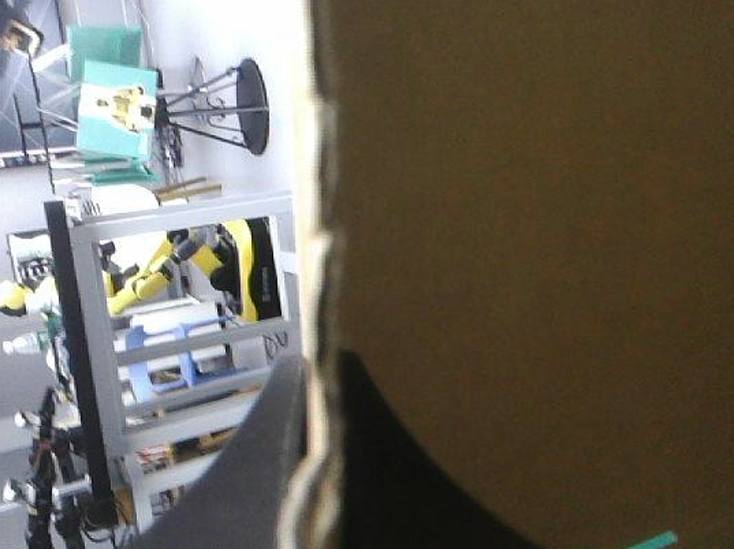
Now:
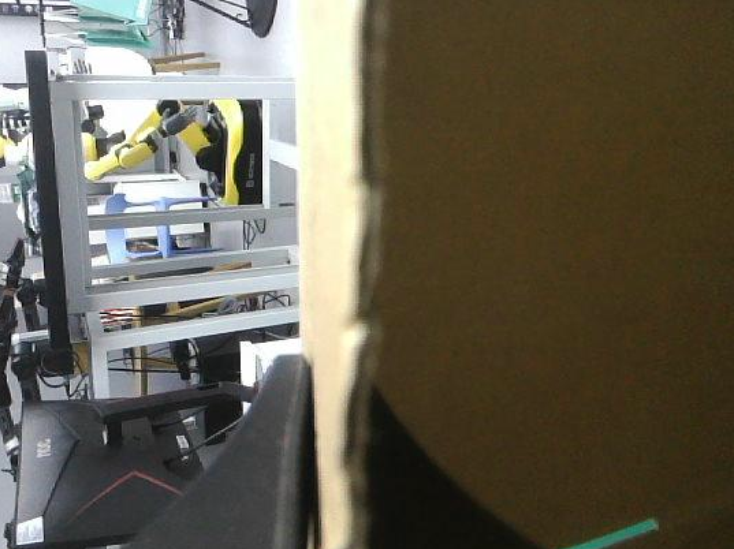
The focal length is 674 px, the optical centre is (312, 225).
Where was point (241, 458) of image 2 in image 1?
on the gripper
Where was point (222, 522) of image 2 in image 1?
on the gripper
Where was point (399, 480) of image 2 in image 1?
on the gripper
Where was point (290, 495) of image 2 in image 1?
on the gripper
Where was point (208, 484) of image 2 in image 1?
on the gripper
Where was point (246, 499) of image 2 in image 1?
on the gripper
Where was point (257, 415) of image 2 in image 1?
on the gripper
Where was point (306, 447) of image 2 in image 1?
on the gripper
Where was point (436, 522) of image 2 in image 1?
on the gripper
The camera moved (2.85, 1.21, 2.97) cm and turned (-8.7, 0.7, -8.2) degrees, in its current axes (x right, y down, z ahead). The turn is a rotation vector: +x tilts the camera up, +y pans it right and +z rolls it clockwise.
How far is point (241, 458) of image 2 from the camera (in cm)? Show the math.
Same point in image 1: it moves with the camera, so can't triangulate
Depth ≈ 8.3 cm
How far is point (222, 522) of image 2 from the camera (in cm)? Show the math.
Same point in image 1: it moves with the camera, so can't triangulate
Depth ≈ 6.9 cm
